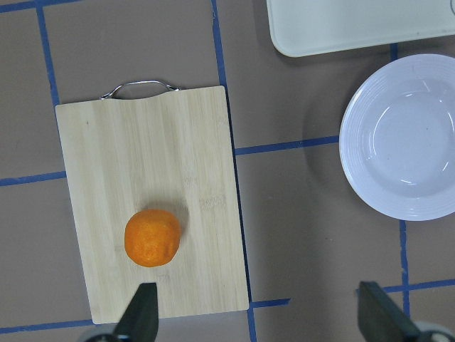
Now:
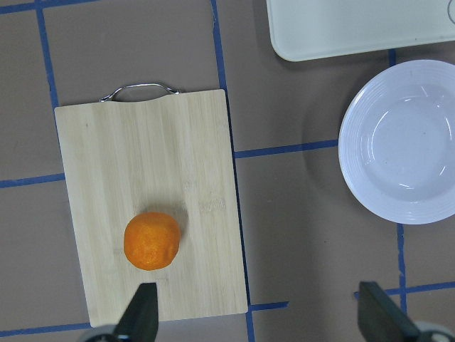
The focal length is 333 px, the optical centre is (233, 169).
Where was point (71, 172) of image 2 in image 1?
[72, 169]
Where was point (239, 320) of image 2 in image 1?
[240, 317]
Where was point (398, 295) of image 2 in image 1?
[401, 292]
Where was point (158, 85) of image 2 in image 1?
[158, 82]
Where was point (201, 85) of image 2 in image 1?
[201, 82]
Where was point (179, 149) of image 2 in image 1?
[179, 147]
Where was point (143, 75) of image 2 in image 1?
[143, 72]
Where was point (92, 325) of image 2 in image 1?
[95, 322]
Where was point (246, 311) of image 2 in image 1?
[247, 308]
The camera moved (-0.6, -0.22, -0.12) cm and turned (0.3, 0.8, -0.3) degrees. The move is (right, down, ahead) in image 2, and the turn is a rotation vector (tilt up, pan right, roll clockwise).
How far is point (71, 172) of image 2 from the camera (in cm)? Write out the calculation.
In image 1: (72, 169)
Lens distortion: small
Corrected for the turn = (72, 169) rotated by (-0.3, -0.8, 0.3) degrees = (66, 170)
Shift in x = 66 - 71 = -5 px, too small to triangulate
Estimated depth: about 48.4 cm
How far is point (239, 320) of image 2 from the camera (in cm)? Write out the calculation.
In image 1: (240, 317)
Lens distortion: small
Corrected for the turn = (240, 317) rotated by (-0.3, -0.8, 0.3) degrees = (235, 319)
Shift in x = 235 - 239 = -4 px, too small to triangulate
Estimated depth: about 52.9 cm
